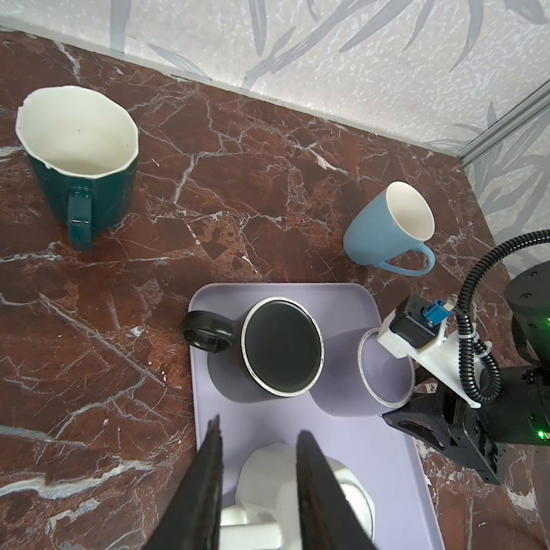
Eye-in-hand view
In the approach direction, what's the distance between the fingertips and the mug at x=374, y=385?
(A) 10.1 centimeters (B) 16.9 centimeters
-> (B)
Should the hand be moved left or right to match up with the mug at x=374, y=385?
(A) left (B) right
-> (B)
